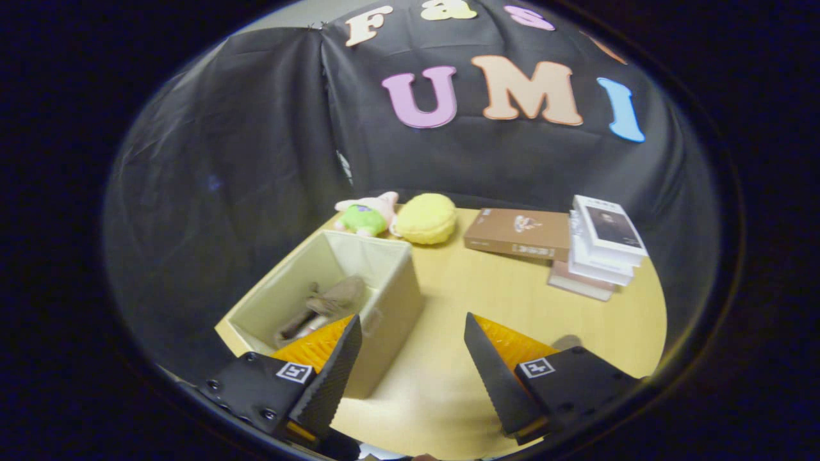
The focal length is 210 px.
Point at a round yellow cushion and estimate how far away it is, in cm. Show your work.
Position in the image: (425, 219)
Opposite edges: (398, 214), (455, 222)
Span in pixels = sqrt((455 - 398)^2 + (222 - 214)^2) = 58 px
Physical span ≈ 15.4 cm
Distance = focal length * physical span / span in pixels = 210 * 15.4 / 58 = 55.8 cm
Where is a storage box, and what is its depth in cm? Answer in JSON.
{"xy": [522, 232], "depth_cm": 46.6}
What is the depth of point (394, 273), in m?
0.273
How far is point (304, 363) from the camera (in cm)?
7.3
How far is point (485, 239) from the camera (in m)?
0.491
